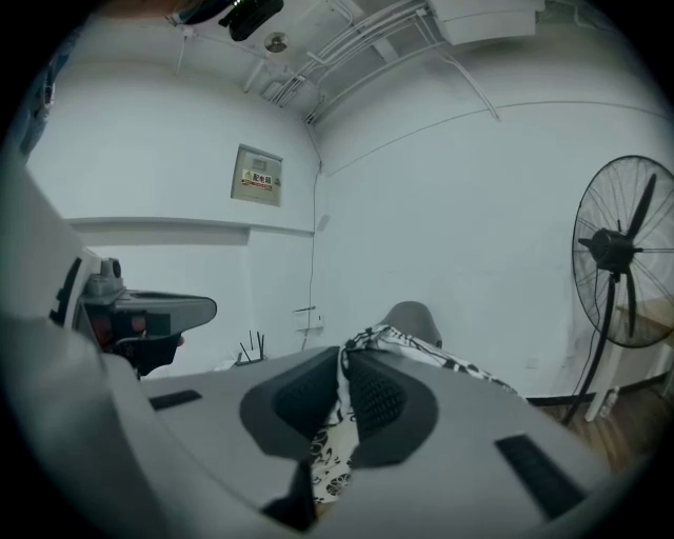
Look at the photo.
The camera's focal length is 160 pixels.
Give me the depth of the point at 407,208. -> 116.0 cm
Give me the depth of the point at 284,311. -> 145.8 cm
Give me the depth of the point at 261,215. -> 129.8 cm
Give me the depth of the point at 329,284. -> 175.5 cm
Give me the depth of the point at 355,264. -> 151.2 cm
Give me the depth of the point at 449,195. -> 93.9 cm
